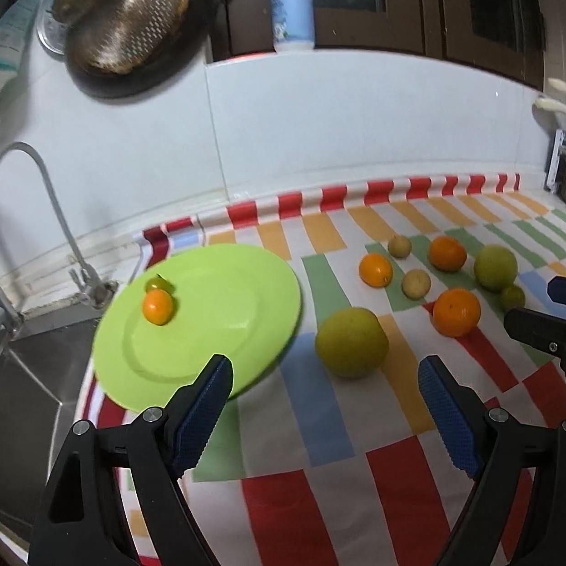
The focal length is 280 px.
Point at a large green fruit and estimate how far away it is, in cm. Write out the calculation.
Location: (351, 342)
Opposite edges: (333, 312), (369, 373)
Size in pixels = √((369 − 333)² + (373 − 312)²) = 71 px
Actual size ≈ 4.8 cm
Depth = focal length × actual size ÷ size in pixels = 280 × 4.8 ÷ 71 = 18.9 cm
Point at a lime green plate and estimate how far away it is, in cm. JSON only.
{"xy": [220, 320], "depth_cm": 24.7}
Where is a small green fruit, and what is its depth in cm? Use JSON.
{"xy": [160, 285], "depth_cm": 26.1}
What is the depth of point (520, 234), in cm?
34.7
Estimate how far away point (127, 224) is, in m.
0.35
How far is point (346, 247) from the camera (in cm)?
33.5
